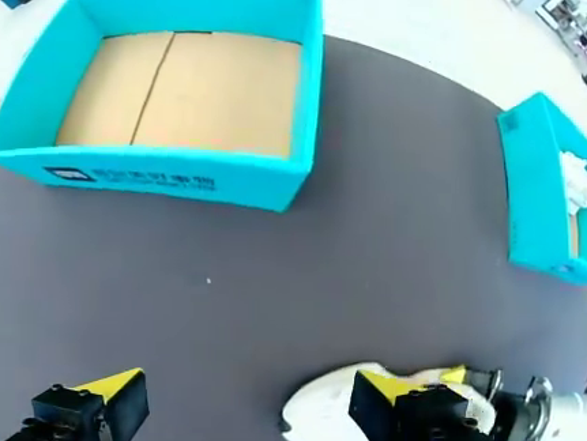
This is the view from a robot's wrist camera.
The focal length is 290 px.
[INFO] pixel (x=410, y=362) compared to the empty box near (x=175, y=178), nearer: The empty box near (x=175, y=178)
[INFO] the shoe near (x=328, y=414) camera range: 26.1 centimetres
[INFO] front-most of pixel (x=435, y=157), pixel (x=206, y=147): Pixel (x=206, y=147)
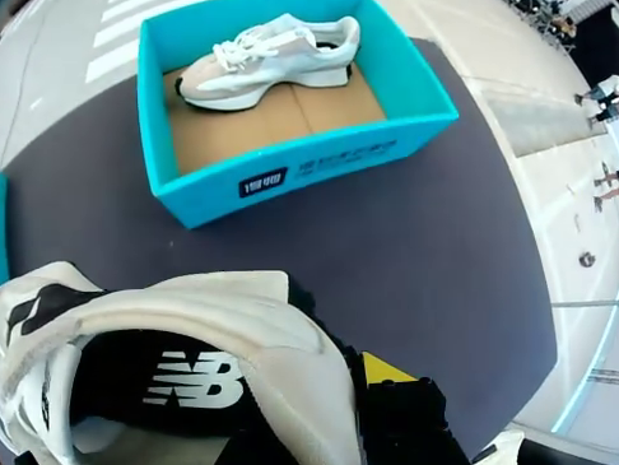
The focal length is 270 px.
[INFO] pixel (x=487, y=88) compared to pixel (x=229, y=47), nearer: Pixel (x=229, y=47)
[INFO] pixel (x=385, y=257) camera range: 38.6 centimetres
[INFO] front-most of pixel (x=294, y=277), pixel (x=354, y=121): Pixel (x=294, y=277)
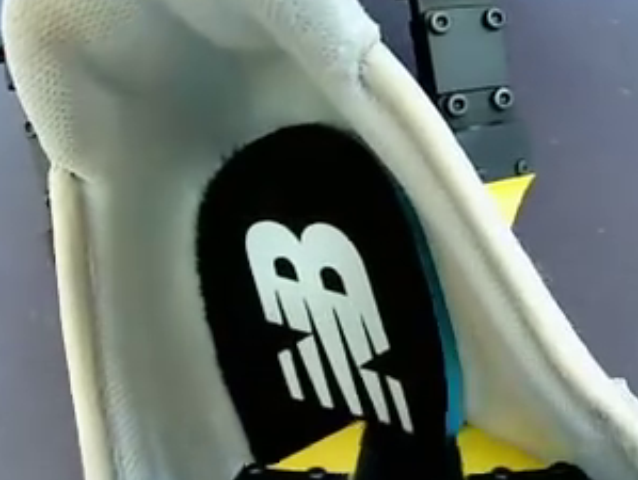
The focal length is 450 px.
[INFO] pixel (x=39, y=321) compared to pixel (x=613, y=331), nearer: Pixel (x=613, y=331)
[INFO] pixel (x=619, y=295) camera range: 13.3 centimetres
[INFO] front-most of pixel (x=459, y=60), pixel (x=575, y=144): Pixel (x=459, y=60)
